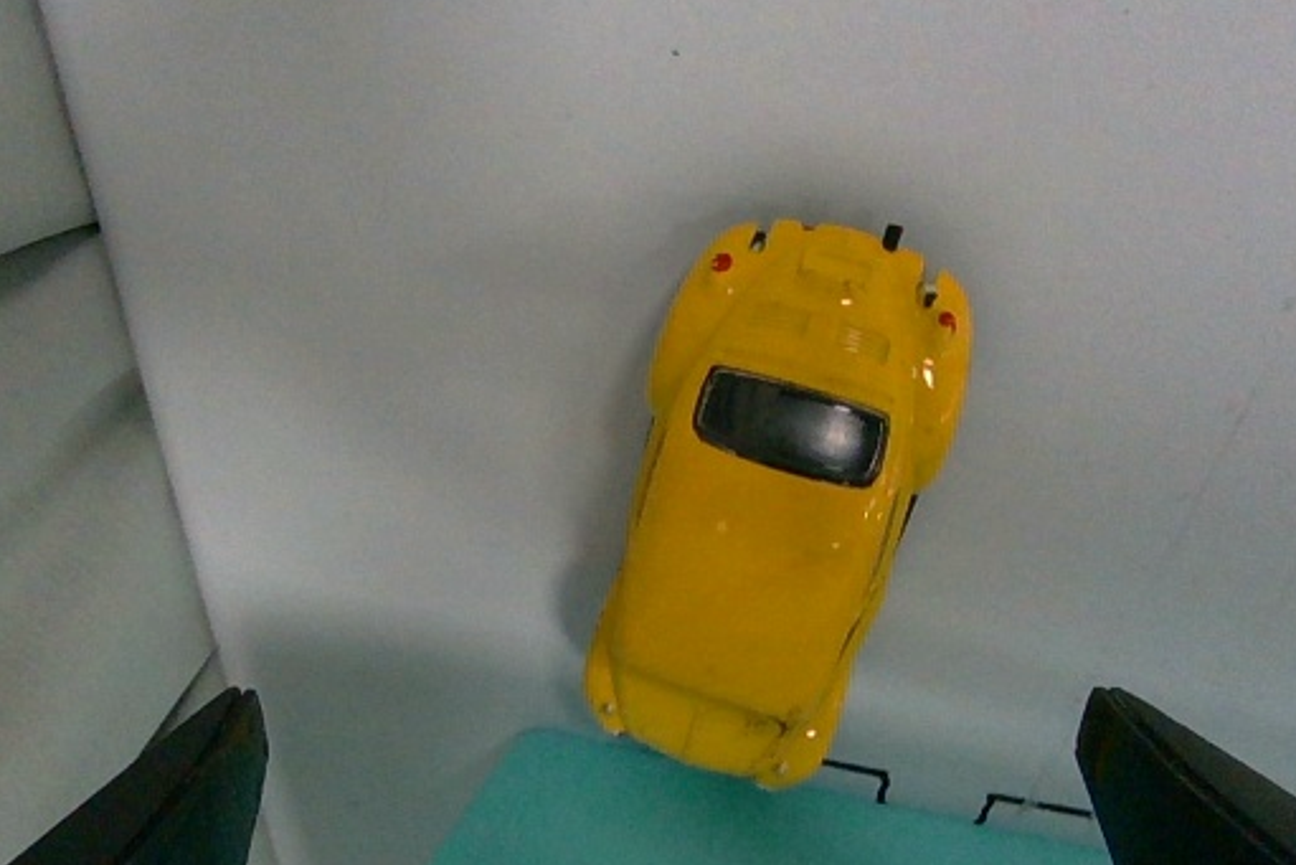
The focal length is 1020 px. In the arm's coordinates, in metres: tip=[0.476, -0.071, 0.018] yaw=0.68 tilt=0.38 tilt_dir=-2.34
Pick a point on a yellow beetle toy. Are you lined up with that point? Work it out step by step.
Yellow beetle toy: pixel (782, 508)
Where the gripper would land: (759, 463)
Gap right in the picture ≈ 0.004 m
Gap up in the picture ≈ -0.006 m
Picture right, in the arm's axes = (cos(yaw), sin(yaw)) = (cos(0.68), sin(0.68)) = (0.778, 0.629)
Picture up, in the arm's axes = (-sin(yaw), cos(yaw)) = (-0.629, 0.778)
Move = gap right × picture right + gap up × picture up = 0.004 × (0.778, 0.629) + (-0.006) × (-0.629, 0.778) = (0.007, -0.002) m
New position = tip + move = (0.476, -0.071) + (0.007, -0.002) = (0.483, -0.073) m
Distance to move = √(0.007² + (-0.002)²) = 0.007 m
Lined up (within 0.02 m)? 0.007 < 0.02, so yes
